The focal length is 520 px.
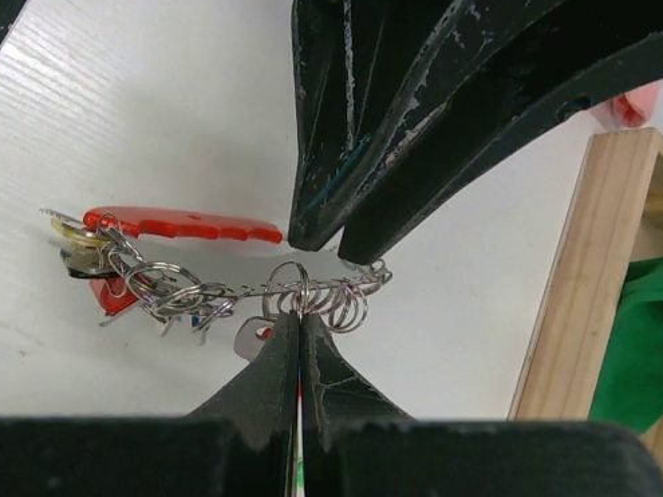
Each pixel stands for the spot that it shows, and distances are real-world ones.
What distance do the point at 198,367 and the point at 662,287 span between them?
1.065ft

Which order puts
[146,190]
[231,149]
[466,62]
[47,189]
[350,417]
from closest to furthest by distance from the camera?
1. [350,417]
2. [466,62]
3. [47,189]
4. [146,190]
5. [231,149]

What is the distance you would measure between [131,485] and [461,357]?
1.236ft

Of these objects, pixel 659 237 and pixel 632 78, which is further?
pixel 659 237

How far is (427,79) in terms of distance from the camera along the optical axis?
0.400ft

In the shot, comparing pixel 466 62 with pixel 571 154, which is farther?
pixel 571 154

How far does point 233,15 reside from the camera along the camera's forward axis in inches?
10.73

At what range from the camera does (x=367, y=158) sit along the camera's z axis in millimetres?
137

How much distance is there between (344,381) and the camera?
0.093 m

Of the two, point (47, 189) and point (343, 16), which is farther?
point (47, 189)

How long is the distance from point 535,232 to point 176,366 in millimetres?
301

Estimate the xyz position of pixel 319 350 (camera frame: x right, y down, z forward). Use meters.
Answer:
(-0.003, 0.022, 0.110)

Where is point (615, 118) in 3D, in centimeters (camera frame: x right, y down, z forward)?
(24.9, -11.4, 47.2)

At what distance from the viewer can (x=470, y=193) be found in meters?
0.381

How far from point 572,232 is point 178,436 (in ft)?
1.500

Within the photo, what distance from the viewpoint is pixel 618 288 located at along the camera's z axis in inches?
15.73

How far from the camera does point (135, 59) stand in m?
0.246

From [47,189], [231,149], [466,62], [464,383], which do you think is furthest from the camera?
[464,383]

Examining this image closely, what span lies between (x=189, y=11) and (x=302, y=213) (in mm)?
160

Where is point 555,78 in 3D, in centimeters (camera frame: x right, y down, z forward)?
(5.5, -4.2, 13.3)

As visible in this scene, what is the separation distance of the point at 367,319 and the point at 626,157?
0.854 ft

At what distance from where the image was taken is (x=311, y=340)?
0.382ft

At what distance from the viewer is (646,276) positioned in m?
0.393
